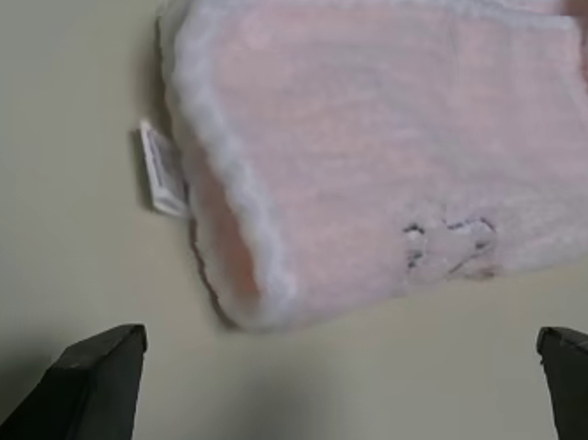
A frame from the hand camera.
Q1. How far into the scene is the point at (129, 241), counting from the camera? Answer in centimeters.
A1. ~17.6 cm.

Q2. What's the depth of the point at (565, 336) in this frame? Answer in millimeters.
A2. ~114 mm.

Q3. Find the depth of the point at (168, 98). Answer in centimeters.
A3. ~19.0 cm.

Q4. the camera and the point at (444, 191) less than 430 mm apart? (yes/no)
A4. Yes.

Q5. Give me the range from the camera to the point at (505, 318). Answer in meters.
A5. ~0.248 m.

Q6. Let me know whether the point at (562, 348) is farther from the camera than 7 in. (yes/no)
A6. No.

